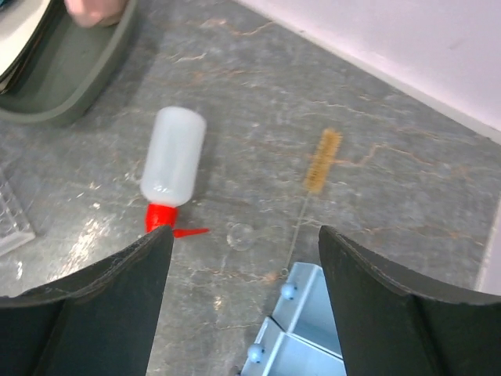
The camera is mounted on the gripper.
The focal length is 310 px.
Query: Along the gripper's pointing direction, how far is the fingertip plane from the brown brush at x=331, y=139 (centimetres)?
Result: About 24.4 centimetres.
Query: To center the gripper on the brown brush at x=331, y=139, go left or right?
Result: Hmm, right.
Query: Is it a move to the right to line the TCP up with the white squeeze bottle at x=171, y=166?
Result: No
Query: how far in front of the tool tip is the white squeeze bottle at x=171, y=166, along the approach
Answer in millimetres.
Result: It's 158 millimetres.
